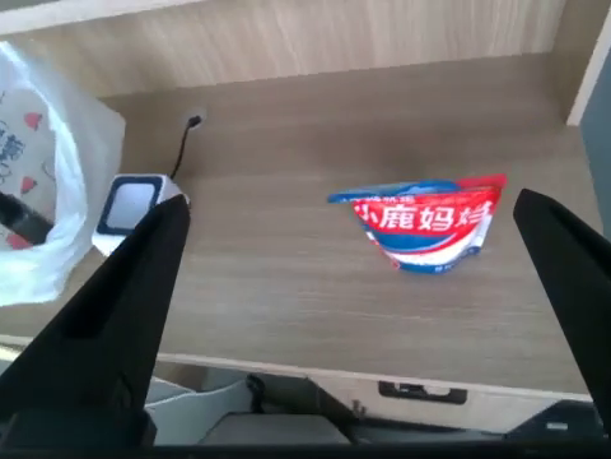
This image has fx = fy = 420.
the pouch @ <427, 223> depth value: 40.7 centimetres
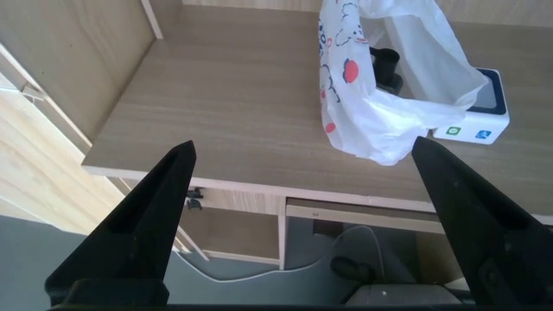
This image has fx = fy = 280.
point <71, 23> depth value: 42.1 centimetres
